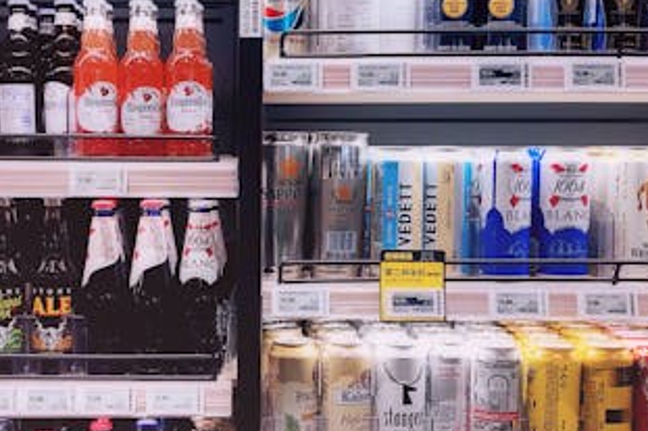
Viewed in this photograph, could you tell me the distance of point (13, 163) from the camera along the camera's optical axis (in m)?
2.13

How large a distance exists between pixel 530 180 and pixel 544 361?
398 mm

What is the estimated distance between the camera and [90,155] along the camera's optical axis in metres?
2.23

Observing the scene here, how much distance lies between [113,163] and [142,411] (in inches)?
21.1

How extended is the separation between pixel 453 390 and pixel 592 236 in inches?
18.3

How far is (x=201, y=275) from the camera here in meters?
2.35

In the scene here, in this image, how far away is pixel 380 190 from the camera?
2.24 m

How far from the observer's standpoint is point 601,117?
282cm

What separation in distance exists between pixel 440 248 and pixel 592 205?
0.36 m

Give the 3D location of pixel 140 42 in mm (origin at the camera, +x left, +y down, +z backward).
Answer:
(428, -403, -2321)

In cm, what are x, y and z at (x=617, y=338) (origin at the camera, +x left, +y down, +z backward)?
(-67, 28, -239)

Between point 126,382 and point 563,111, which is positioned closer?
point 126,382

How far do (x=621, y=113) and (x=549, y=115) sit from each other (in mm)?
195

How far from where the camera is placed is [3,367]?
2208 millimetres

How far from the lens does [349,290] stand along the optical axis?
215cm

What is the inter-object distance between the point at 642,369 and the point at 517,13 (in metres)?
0.83

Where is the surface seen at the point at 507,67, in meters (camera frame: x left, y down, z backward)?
(-0.38, -0.31, -2.18)

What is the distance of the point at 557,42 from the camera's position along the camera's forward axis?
2.29 meters

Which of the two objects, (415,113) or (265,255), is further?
(415,113)

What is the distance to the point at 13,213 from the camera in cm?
249
